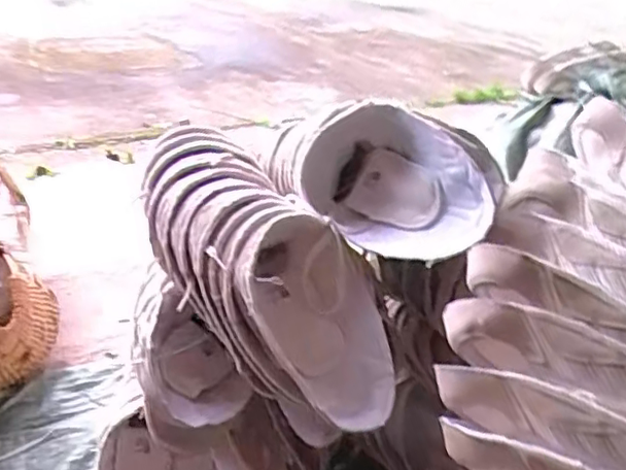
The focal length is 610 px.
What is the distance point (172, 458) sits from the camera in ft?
2.969

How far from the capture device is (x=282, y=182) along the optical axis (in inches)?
31.64

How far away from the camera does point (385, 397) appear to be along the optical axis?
24.11 inches

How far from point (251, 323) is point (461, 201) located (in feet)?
0.804

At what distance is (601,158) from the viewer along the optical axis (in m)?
0.610

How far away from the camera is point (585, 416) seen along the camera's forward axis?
456 mm

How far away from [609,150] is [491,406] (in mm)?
291

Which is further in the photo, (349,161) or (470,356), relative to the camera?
(349,161)

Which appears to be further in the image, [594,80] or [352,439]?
[594,80]

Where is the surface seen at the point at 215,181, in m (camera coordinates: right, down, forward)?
(-0.112, -0.061, 0.696)

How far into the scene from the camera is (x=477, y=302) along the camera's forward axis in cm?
51.8

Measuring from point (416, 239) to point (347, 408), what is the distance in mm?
189

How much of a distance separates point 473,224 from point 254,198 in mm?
228

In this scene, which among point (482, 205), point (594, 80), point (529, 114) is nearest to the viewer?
point (482, 205)

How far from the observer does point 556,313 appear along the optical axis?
0.503 metres

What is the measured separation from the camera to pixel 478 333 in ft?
1.671

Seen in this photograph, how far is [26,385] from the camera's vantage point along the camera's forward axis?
3.493 ft

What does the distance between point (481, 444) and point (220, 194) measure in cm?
36.5

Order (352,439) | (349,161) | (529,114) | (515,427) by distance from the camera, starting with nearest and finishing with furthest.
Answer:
1. (515,427)
2. (349,161)
3. (352,439)
4. (529,114)

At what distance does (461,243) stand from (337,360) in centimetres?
17.4

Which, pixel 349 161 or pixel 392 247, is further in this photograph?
pixel 349 161

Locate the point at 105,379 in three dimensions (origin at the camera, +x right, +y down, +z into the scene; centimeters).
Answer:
(-37.1, 25.8, 108.3)

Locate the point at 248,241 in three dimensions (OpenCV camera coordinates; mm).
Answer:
(-65, 7, 608)
